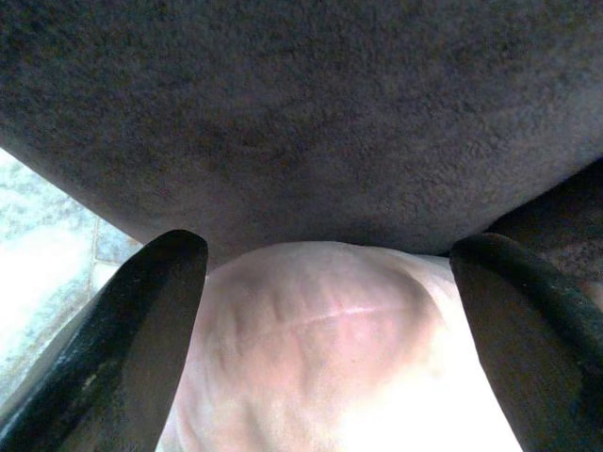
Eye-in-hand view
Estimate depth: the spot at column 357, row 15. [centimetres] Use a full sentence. From the lens, the spot at column 357, row 15 is about 7.3 centimetres away.
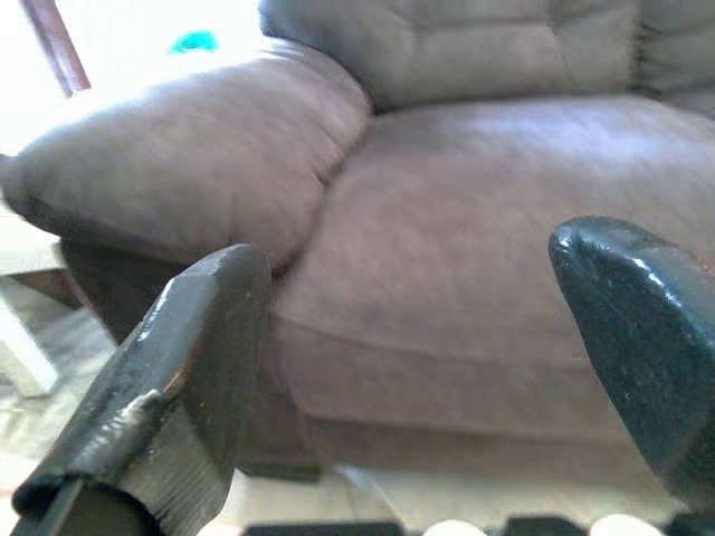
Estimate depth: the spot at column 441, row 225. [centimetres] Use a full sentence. From the lens, the spot at column 441, row 225 is about 41.5 centimetres away.
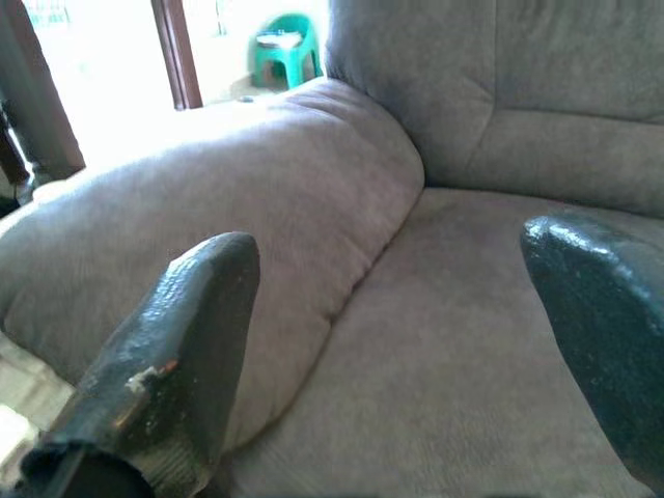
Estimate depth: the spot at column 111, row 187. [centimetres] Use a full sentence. From the lens, the spot at column 111, row 187 is about 34.0 centimetres away.
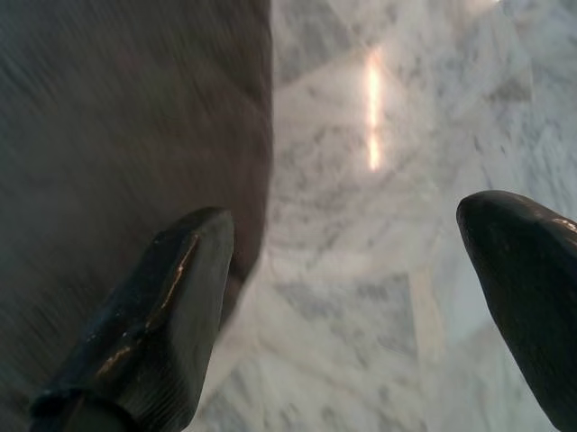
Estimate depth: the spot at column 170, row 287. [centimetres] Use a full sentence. From the lens, the spot at column 170, row 287 is about 6.2 centimetres away.
